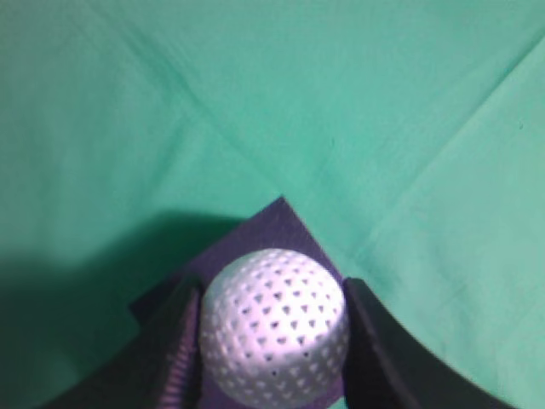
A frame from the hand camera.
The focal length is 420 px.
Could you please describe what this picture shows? A white dimpled ball sits between two dark gripper fingers, above a dark, square-cornered item on a creased green cloth.
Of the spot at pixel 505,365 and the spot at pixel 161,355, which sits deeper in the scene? The spot at pixel 505,365.
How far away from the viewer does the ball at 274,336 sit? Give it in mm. Around 97 millimetres.
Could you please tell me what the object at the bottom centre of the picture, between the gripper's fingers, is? A white dimpled ball, like a golf ball
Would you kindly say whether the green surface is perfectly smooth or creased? Creased
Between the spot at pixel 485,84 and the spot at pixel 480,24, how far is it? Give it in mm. Around 48 millimetres.
